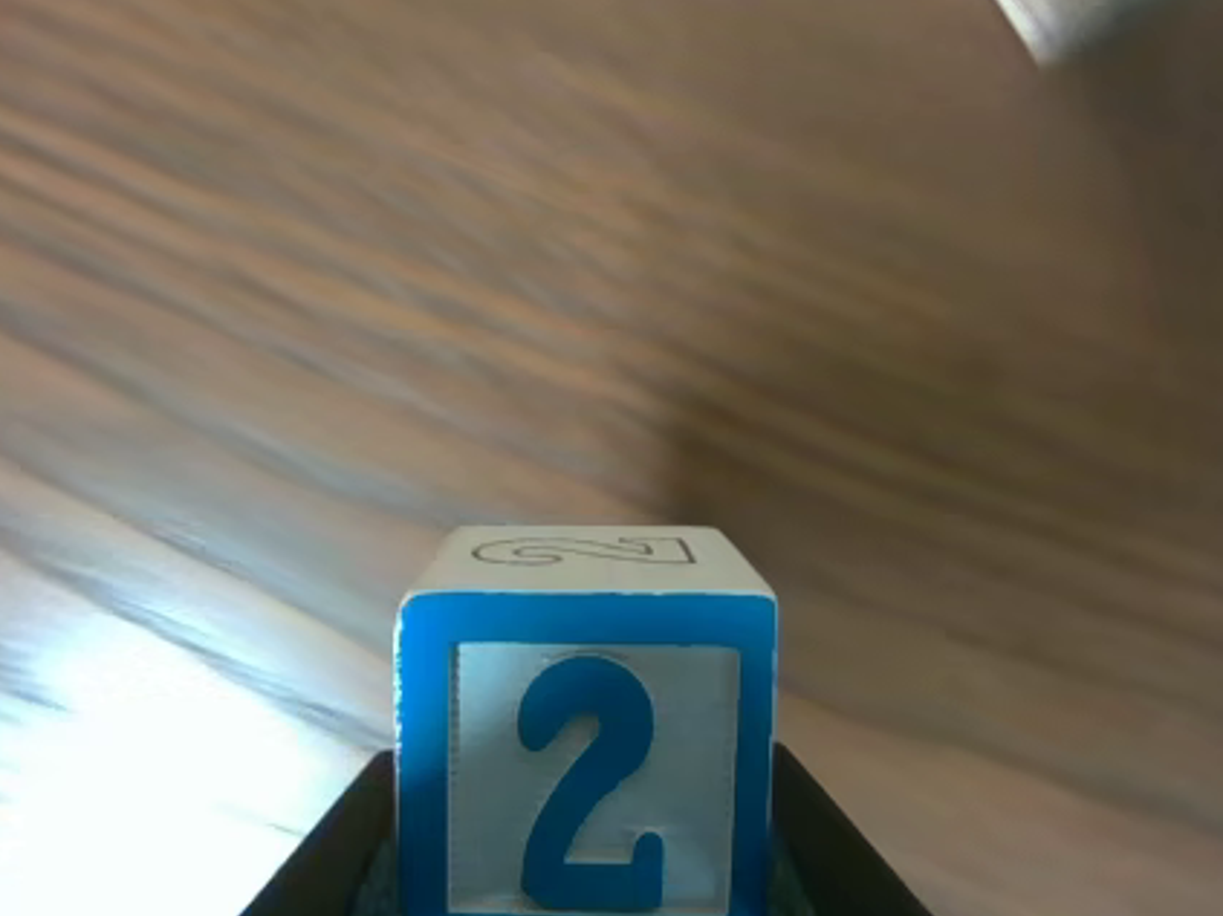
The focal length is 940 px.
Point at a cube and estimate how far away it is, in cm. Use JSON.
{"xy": [585, 634], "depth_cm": 7.7}
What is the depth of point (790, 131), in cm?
14.7
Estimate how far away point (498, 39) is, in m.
0.148
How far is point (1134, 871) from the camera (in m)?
0.147
